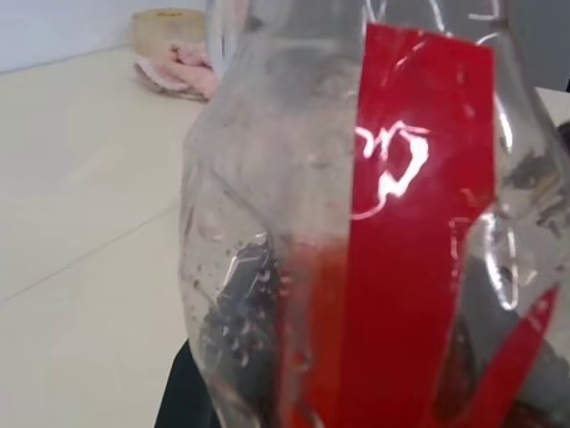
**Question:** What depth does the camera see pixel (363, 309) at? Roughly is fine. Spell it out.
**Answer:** Six centimetres.

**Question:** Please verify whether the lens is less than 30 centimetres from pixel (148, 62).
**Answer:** No.

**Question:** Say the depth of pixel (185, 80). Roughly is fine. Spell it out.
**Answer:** Fifty-one centimetres.

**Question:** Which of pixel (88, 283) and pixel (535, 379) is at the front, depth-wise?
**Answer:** Pixel (535, 379).

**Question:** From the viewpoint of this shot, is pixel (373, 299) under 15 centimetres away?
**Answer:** Yes.

